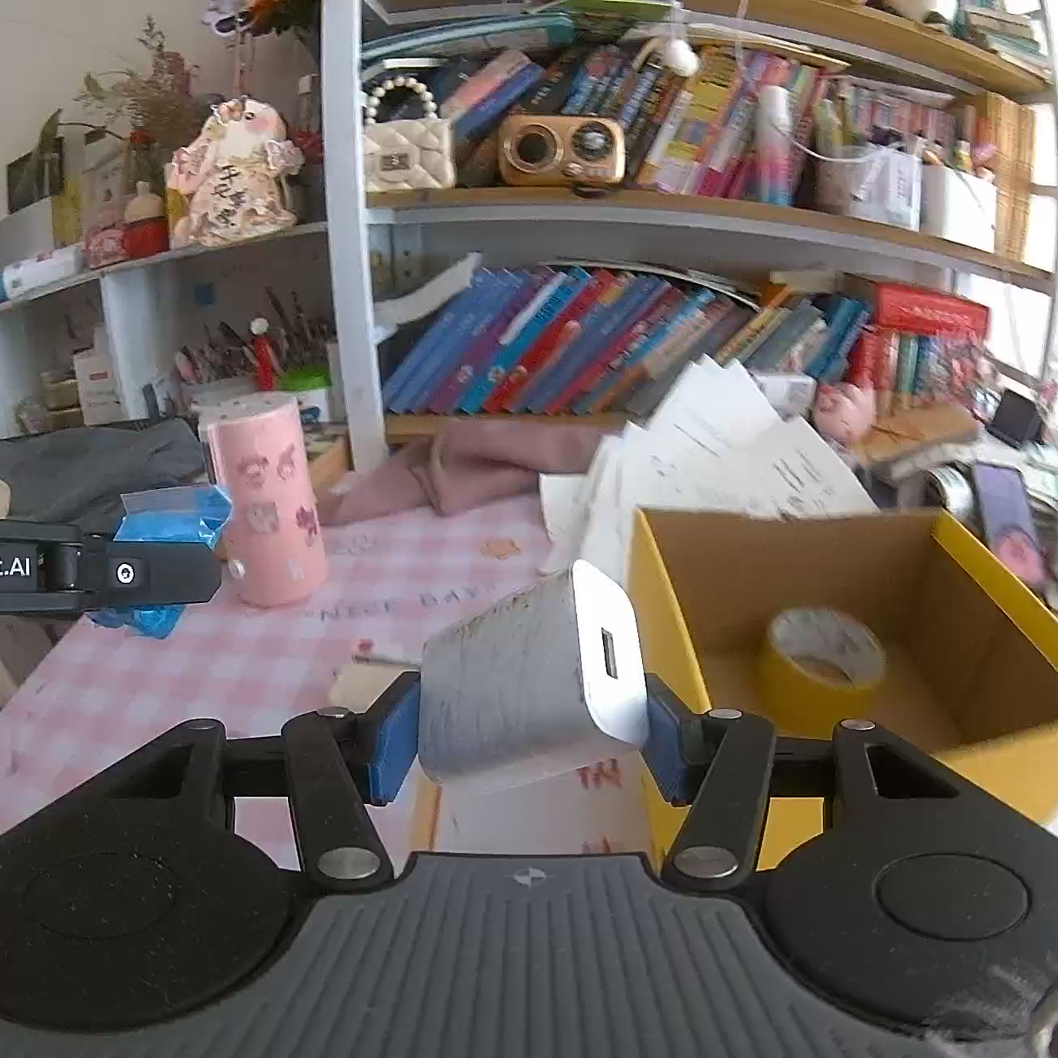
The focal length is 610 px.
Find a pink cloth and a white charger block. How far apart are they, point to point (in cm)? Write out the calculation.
Pink cloth: pixel (497, 464), depth ≈ 66.0 cm
White charger block: pixel (534, 675), depth ≈ 11.4 cm
Gap across the image ≈ 11.4 cm
Depth gap = 66.0 − 11.4 = 54.6 cm
Straight-line distance = √(gap across the image² + depth gap²) = √(11.4² + 54.6²) = 55.8 cm
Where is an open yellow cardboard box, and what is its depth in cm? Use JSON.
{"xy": [994, 586], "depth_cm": 30.4}
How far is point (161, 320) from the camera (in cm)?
83.1
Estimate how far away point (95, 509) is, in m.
0.56
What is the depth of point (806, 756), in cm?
8.0
